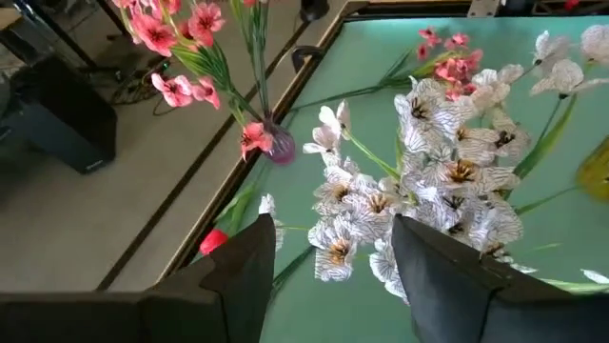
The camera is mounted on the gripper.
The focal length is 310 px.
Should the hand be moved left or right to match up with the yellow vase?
right
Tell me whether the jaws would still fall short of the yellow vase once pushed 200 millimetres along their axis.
yes
